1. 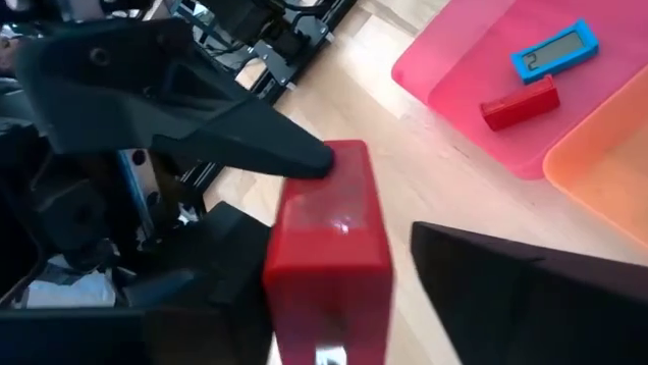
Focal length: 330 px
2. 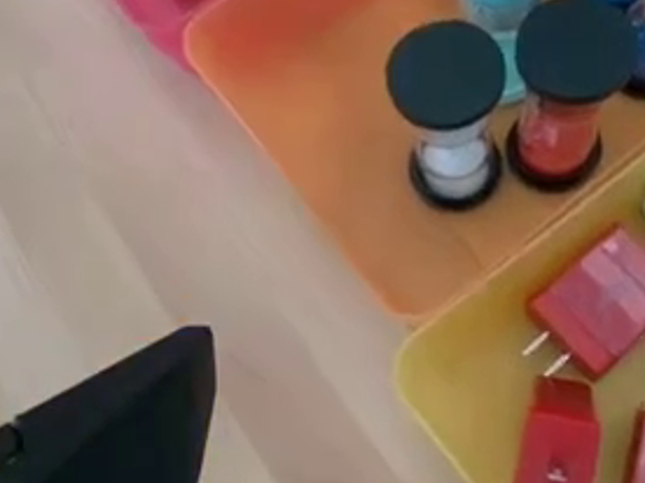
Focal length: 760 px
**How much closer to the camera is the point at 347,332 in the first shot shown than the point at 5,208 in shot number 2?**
14.0 inches.

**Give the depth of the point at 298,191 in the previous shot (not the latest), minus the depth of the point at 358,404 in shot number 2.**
-10.6 inches.

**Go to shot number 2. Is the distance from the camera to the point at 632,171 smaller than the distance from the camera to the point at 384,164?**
Yes.

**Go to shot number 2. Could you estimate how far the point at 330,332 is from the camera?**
14.7 inches.

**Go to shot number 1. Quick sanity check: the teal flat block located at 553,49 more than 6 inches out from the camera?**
Yes.

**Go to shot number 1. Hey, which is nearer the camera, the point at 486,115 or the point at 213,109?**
The point at 213,109.

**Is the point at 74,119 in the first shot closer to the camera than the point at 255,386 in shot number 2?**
Yes.

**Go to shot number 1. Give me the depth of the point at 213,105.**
4.1 inches.

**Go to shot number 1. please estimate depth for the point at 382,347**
3.2 inches.

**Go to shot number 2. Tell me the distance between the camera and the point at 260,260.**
15.5 inches.

